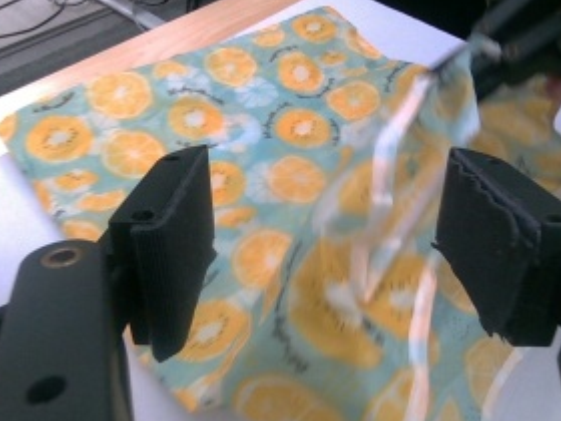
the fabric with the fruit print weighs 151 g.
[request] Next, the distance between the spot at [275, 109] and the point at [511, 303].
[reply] 34.5 cm
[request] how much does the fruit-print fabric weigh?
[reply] the fruit-print fabric weighs 151 g.
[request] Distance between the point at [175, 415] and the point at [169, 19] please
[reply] 177.7 cm
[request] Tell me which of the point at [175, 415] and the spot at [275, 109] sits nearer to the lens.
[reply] the point at [175, 415]
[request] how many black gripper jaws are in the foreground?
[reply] there are two black gripper jaws in the foreground.
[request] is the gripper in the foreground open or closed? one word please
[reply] open
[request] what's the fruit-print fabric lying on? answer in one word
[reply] table
